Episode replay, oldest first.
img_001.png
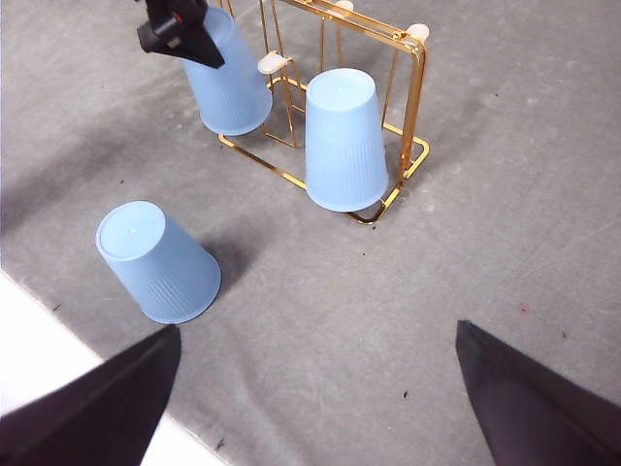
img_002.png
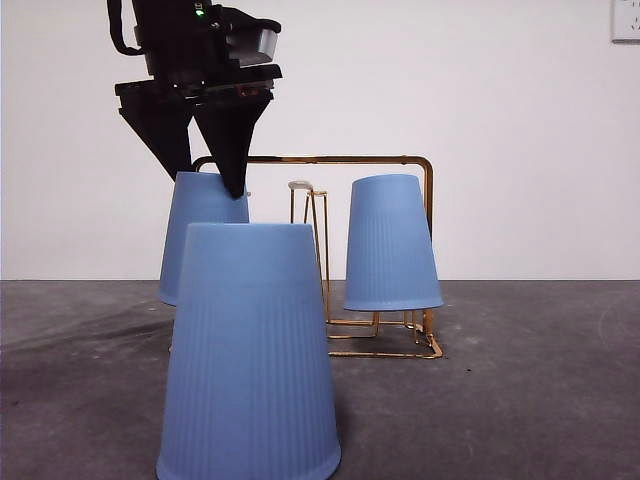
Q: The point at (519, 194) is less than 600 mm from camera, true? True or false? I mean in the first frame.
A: True
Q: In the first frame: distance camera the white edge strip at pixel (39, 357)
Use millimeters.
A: 414 mm
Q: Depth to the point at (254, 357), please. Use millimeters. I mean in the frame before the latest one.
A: 397 mm
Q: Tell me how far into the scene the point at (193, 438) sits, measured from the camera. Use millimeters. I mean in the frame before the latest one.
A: 367 mm
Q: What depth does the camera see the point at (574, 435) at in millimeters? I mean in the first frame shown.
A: 74 mm
